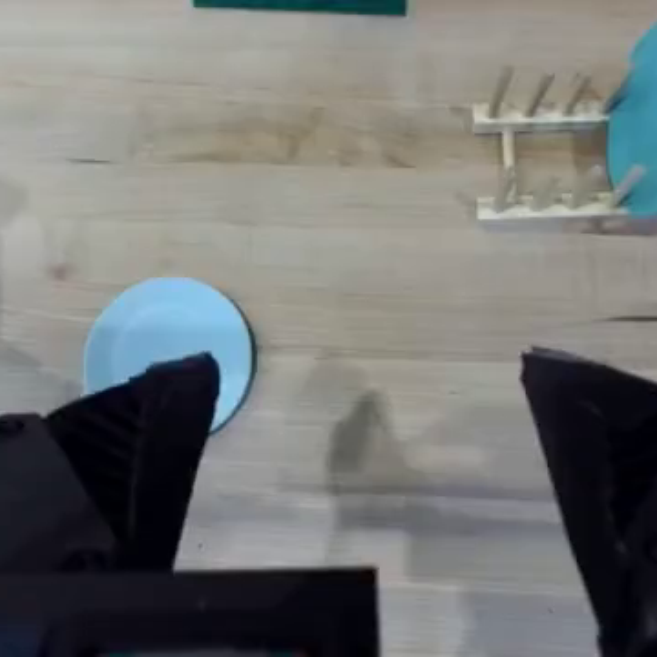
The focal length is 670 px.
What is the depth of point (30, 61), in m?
0.501
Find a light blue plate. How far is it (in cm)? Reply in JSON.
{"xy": [172, 318], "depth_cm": 45.4}
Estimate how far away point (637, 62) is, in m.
0.420
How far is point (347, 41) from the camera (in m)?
0.491
